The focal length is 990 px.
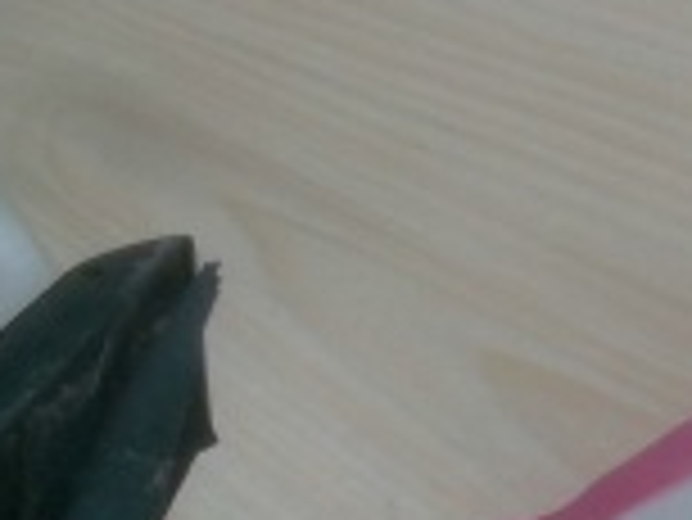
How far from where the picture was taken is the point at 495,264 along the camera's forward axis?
23.7 cm

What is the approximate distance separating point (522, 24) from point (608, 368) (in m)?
0.124

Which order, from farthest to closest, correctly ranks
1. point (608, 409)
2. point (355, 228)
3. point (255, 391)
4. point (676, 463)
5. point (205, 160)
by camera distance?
1. point (205, 160)
2. point (355, 228)
3. point (255, 391)
4. point (608, 409)
5. point (676, 463)

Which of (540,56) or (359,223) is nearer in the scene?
(359,223)

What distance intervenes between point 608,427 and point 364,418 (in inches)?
2.08

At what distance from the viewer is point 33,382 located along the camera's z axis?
74 mm

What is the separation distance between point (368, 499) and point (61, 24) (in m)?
0.207

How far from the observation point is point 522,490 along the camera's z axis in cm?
19.9

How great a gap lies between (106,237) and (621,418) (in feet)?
0.468

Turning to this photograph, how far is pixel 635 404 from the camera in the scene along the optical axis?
0.673 feet

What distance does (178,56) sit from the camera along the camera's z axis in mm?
313

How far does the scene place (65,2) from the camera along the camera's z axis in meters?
0.344

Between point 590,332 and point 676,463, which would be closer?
point 676,463

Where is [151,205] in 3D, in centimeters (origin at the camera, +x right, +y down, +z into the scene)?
(-5.1, -1.5, 27.3)

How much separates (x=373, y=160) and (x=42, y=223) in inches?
3.55

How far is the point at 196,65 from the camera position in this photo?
12.16 inches

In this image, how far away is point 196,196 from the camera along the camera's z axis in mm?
272

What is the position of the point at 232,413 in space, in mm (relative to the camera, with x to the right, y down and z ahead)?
(-24, 34, 226)

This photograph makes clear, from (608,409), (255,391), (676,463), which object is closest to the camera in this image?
(676,463)

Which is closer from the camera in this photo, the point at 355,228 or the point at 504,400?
the point at 504,400

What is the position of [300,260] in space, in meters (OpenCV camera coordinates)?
(-0.010, 0.000, 0.250)

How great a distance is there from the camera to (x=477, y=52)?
287 millimetres

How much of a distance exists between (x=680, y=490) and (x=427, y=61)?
0.170 meters
